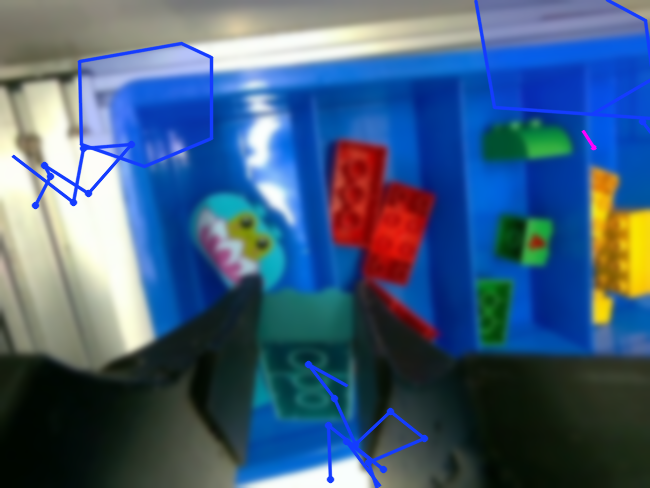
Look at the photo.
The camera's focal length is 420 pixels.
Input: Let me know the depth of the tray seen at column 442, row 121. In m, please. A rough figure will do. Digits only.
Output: 0.25
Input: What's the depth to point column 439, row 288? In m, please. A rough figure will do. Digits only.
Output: 0.29
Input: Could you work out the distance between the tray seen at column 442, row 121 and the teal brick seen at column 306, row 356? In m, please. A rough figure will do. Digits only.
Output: 0.17
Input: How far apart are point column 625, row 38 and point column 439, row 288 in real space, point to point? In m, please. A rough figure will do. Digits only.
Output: 0.17
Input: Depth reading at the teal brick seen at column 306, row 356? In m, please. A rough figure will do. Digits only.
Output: 0.15
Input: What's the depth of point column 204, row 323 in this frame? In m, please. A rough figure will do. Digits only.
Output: 0.10
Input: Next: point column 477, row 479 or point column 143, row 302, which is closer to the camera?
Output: point column 477, row 479
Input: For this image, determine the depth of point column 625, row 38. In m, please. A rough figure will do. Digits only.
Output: 0.22
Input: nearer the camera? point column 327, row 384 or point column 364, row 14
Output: point column 327, row 384
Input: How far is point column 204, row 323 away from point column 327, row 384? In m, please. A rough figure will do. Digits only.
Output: 0.07
